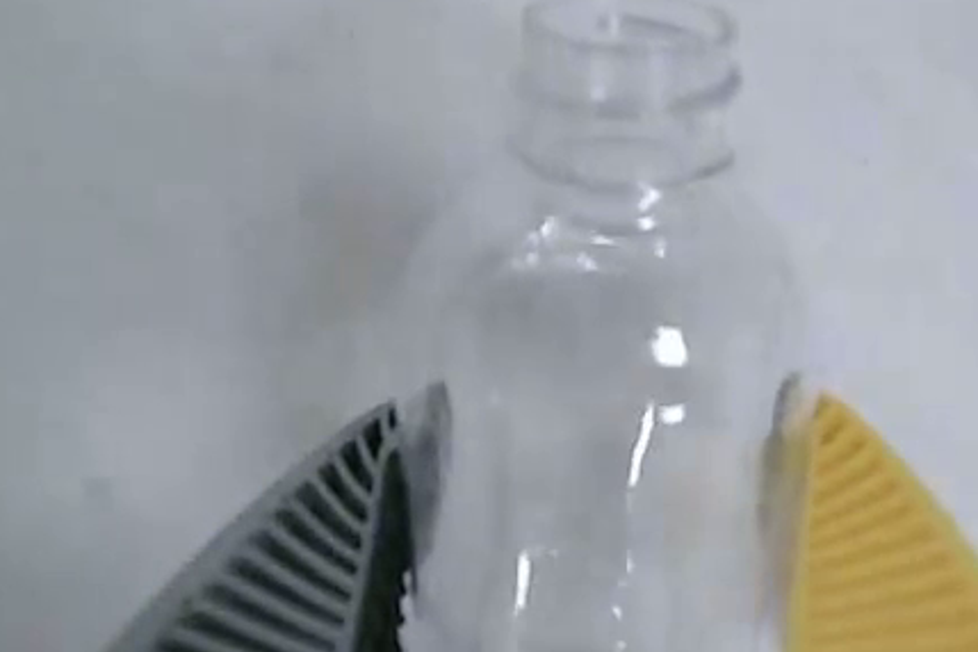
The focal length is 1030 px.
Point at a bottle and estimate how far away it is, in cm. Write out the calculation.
Location: (602, 324)
Endpoints: (452, 397), (771, 397)
Size in the image = 771 - 452 = 319 px
Real size ≈ 4.4 cm
Depth = focal length × real size / size in the image = 1030 × 4.4 / 319 = 14.2 cm
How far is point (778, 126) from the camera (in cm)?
13.7
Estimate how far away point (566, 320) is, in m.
0.14
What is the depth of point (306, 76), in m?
0.14
